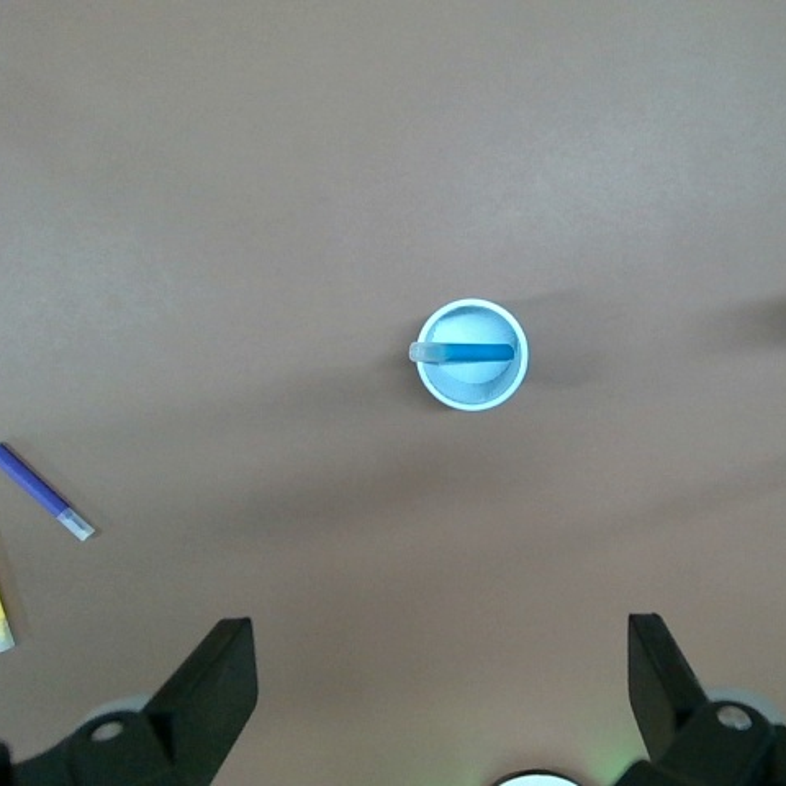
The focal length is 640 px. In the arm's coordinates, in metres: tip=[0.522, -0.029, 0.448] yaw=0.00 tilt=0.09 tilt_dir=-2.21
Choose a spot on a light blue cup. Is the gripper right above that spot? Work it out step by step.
Light blue cup: pixel (474, 385)
Spot straight below the gripper: (493, 370)
Error right in the picture ≈ -0.018 m
Error up in the picture ≈ -0.014 m
Picture right, in the arm's axes = (cos(yaw), sin(yaw)) = (cos(0.00), sin(0.00)) = (1.000, 0.000)
Picture up, in the arm's axes = (-sin(yaw), cos(yaw)) = (0.000, 1.000)
Move = error right × picture right + error up × picture up = -0.018 × (1.000, 0.000) + (-0.014) × (0.000, 1.000) = (-0.018, -0.014) m
New position = tip + move = (0.522, -0.029) + (-0.018, -0.014) = (0.504, -0.043) m
Distance to move = √((-0.018)² + (-0.014)²) = 0.023 m
Lined up (within 0.02 m)? 0.023 ≥ 0.02, so no
